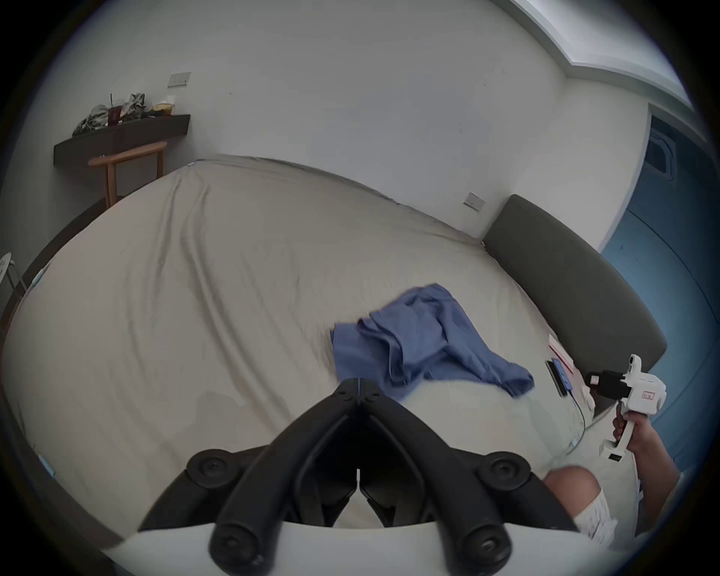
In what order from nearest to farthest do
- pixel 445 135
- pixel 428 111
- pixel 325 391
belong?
pixel 325 391, pixel 428 111, pixel 445 135

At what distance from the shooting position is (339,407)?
0.237ft

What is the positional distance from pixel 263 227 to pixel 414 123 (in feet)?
3.567

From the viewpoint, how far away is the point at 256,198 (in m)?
0.616

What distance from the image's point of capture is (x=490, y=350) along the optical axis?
48.5 cm

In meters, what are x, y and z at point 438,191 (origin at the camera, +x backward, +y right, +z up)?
(-1.275, 0.524, 0.656)

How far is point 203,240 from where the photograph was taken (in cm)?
38.0

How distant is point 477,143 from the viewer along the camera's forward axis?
3.426 ft

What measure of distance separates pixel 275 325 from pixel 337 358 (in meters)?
0.110

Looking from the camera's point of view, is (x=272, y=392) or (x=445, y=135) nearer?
(x=272, y=392)

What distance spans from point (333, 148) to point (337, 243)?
83.2cm

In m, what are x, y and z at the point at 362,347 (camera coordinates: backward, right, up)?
(-0.330, 0.003, -0.093)

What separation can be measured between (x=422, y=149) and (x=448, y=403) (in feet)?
4.322

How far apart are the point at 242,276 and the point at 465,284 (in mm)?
709

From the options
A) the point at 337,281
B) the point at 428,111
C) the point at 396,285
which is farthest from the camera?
the point at 428,111

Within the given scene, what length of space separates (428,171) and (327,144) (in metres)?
0.642

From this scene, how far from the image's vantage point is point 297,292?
0.387 metres

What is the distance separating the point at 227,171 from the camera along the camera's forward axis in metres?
0.729

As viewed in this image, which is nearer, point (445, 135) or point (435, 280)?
point (435, 280)

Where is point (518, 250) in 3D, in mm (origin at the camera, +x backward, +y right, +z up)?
(-1151, 1049, 253)

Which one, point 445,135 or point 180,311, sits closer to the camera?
point 180,311

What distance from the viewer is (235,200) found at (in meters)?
0.557

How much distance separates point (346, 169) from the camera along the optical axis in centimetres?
114.4
